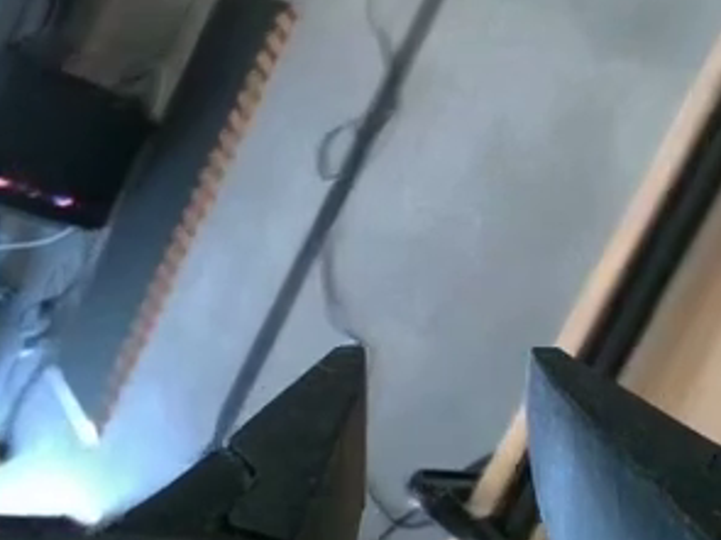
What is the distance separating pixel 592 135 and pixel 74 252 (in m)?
2.120

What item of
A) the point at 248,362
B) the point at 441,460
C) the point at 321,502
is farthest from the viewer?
the point at 248,362

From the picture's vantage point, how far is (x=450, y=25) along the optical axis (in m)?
1.857

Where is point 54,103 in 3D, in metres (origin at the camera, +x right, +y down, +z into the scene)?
(-0.980, -0.535, 2.552)

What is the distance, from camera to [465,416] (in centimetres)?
156.1

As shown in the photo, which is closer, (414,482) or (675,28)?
(414,482)

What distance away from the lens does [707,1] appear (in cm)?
138.8

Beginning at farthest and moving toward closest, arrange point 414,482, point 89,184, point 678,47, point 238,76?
point 89,184
point 238,76
point 678,47
point 414,482

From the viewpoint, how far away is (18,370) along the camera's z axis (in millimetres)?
3076

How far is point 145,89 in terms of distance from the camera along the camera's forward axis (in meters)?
2.891

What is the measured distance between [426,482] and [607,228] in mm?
1064

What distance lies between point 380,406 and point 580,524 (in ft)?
5.466

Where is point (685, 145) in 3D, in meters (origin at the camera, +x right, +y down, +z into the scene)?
(0.175, -0.067, 0.417)

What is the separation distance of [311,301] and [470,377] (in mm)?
541

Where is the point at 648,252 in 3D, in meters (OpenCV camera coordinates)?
(0.154, -0.009, 0.418)

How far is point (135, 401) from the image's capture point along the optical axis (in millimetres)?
2434

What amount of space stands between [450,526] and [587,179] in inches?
45.44

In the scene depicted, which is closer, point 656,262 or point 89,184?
point 656,262

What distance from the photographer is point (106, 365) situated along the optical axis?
259.2 cm

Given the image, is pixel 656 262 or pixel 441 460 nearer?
pixel 656 262

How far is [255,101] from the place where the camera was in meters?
2.377

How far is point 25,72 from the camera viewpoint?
96.95 inches

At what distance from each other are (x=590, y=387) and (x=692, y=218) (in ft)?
1.173
